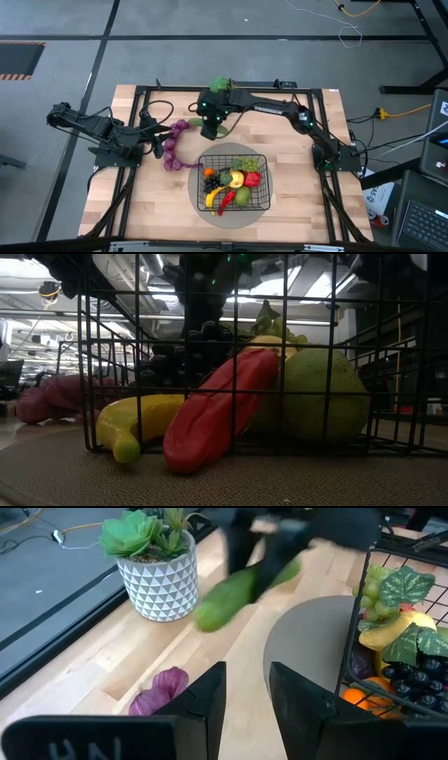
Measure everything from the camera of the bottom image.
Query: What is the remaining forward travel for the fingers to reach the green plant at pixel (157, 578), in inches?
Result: about 10.6 inches
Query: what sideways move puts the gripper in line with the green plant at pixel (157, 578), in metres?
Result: 0.118 metres to the left
